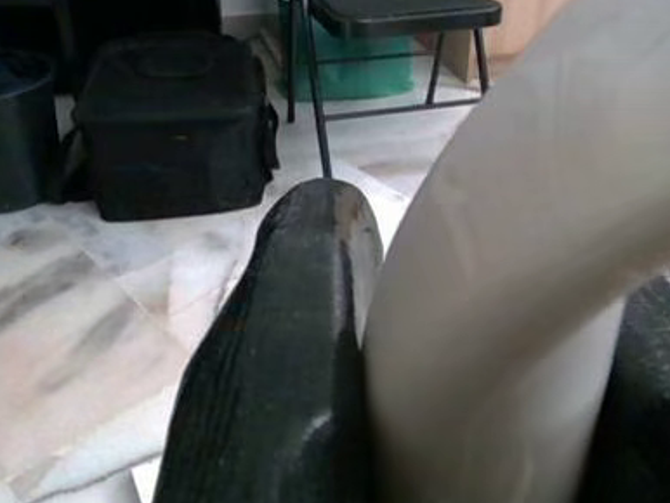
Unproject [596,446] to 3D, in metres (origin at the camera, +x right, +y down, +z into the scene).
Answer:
(0.026, 0.020, 0.070)

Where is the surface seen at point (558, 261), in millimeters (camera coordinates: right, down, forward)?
(25, 1, 76)

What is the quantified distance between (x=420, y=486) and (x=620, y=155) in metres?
0.038

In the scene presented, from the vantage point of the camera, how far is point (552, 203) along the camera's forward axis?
2.91 inches

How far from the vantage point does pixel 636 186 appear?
6.7 centimetres

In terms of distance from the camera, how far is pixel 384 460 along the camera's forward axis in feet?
0.229

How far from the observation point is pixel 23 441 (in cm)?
102.3

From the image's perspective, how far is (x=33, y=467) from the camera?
38.92 inches

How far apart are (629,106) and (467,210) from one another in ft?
0.072

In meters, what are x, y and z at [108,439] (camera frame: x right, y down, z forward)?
(-0.327, 0.270, 1.027)

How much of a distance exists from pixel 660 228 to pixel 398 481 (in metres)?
0.038

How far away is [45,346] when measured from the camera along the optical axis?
1.173 m

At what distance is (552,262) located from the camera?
0.076 meters

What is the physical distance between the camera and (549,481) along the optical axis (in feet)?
0.224

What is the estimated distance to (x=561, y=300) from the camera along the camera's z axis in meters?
0.078
